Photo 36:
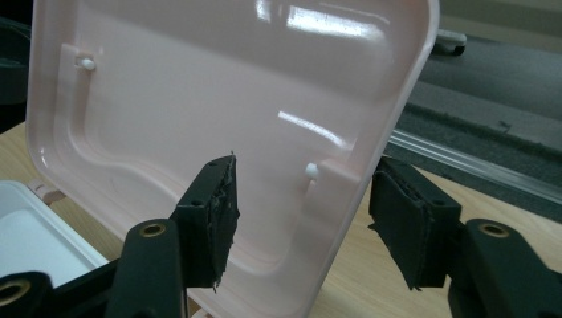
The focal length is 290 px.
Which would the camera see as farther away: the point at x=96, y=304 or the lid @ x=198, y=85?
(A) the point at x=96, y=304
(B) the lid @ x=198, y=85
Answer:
B
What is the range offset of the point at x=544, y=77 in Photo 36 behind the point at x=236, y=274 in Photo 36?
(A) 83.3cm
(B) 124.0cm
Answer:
B
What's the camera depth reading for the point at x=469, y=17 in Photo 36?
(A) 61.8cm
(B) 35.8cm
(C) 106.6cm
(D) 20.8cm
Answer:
C
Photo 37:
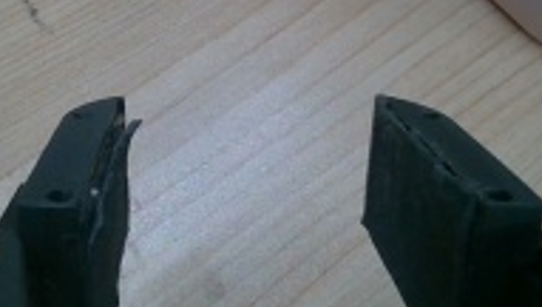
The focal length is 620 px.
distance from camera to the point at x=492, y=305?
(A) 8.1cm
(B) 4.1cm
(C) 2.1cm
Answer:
A
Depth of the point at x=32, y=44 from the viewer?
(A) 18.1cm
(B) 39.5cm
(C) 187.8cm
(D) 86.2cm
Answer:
A
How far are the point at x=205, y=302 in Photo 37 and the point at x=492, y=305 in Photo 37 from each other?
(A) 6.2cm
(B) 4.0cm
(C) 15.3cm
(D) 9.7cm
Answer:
D
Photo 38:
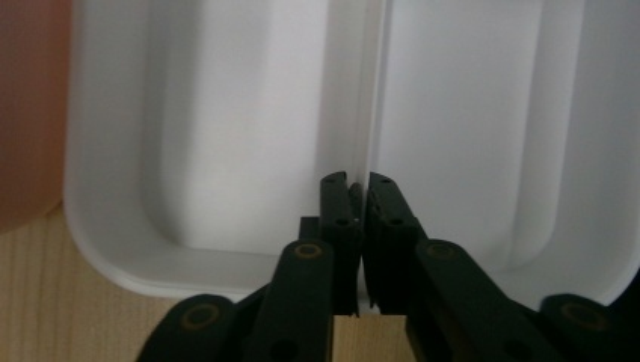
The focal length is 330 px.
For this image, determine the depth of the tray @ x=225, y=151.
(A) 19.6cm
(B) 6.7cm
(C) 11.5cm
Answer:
C
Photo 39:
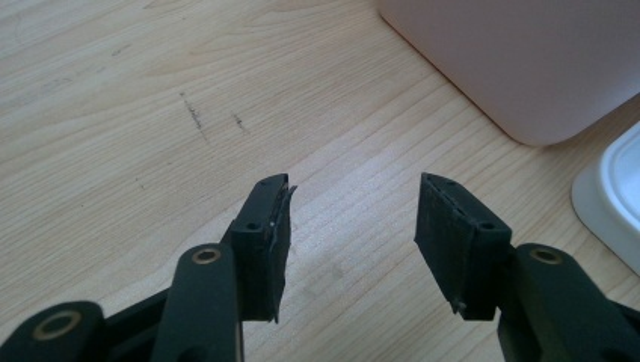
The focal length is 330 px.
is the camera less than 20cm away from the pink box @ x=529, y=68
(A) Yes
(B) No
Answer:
A
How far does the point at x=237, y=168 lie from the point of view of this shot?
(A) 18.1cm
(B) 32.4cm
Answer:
A
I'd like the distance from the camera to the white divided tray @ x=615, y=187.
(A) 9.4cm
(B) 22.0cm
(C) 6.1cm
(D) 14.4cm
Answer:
D
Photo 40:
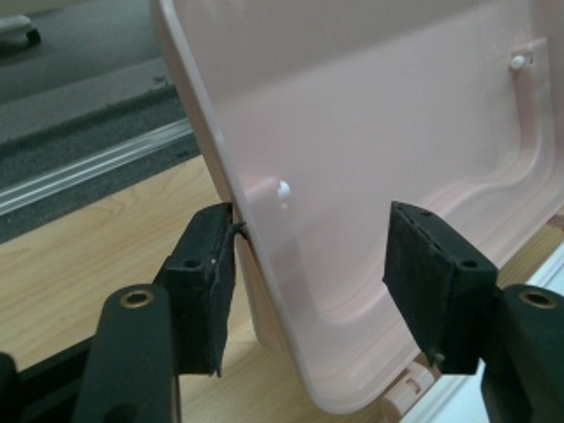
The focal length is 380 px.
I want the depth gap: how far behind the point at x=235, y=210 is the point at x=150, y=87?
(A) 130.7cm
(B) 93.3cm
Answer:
A
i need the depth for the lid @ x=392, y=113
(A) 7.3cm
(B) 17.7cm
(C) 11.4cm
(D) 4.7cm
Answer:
B
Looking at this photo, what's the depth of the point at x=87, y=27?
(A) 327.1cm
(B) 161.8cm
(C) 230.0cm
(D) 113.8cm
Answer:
B
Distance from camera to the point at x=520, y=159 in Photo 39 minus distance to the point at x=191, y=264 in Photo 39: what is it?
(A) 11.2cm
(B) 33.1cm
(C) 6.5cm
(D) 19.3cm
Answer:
A
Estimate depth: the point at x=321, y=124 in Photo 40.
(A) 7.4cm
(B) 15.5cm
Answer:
B
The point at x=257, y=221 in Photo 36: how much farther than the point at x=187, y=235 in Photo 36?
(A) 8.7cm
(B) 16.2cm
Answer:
A
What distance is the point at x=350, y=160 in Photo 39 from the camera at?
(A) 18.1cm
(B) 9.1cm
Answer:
A
